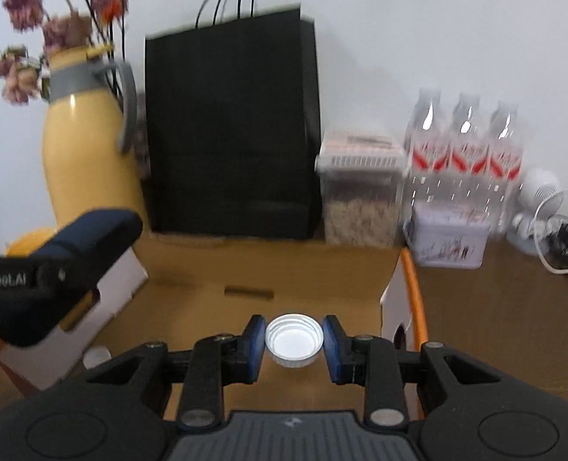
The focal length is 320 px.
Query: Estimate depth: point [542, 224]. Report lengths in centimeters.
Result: about 39.7cm
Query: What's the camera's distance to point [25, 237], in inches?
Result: about 14.5in
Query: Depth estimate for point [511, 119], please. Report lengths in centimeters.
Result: about 37.2cm
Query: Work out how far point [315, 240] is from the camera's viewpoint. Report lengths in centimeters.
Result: about 45.5cm
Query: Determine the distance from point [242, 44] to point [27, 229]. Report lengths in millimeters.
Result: about 979mm
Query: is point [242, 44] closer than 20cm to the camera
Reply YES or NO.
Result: NO
